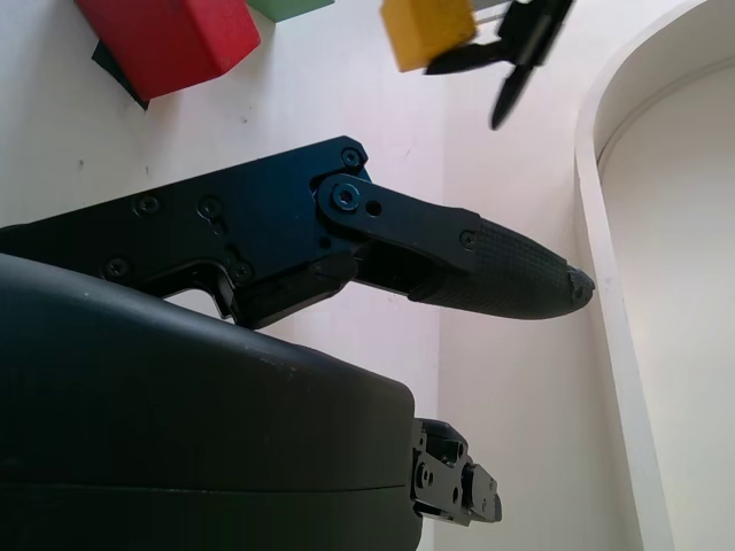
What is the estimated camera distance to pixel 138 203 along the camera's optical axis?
0.076 m

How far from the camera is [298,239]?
87 mm

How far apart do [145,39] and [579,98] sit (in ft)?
3.181

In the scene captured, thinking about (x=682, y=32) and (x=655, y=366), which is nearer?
(x=655, y=366)

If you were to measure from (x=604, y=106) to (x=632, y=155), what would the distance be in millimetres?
125

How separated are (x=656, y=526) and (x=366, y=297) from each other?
37.2 centimetres

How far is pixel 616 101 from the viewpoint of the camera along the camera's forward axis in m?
0.899

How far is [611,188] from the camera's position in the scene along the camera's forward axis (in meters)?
0.888

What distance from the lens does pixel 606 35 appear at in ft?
3.260

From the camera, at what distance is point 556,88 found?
3.204ft

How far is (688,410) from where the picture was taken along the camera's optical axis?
24.58 inches

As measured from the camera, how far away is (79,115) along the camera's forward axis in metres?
0.173

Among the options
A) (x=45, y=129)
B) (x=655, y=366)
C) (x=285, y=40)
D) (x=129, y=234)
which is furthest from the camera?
(x=655, y=366)

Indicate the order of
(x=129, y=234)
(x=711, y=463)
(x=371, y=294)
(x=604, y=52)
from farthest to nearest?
(x=604, y=52)
(x=711, y=463)
(x=371, y=294)
(x=129, y=234)

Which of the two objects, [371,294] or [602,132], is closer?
[371,294]

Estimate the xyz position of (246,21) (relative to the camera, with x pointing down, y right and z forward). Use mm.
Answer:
(-114, -59, 200)

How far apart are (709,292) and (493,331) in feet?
1.097

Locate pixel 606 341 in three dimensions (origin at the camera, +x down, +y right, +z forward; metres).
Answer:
(0.082, 0.291, 0.569)

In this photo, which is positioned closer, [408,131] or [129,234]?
[129,234]

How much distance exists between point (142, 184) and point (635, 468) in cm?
53.2

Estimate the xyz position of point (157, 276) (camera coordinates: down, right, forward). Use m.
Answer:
(0.000, -0.037, 0.076)

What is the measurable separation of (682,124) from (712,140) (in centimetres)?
7.5

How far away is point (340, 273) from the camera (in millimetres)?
91
